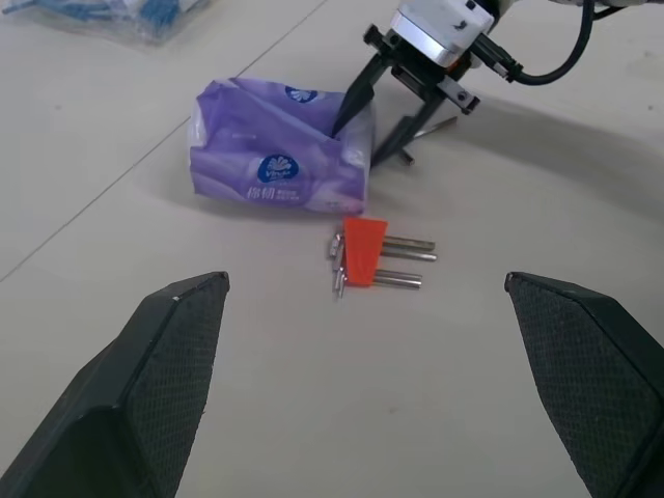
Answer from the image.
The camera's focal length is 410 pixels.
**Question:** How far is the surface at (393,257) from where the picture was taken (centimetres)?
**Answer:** 26.1 cm.

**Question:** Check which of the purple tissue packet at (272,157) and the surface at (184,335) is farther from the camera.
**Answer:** The purple tissue packet at (272,157).

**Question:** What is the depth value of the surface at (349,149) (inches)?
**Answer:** 10.5 in.

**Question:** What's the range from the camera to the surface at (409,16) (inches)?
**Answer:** 9.7 in.

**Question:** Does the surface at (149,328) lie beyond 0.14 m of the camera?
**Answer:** No.

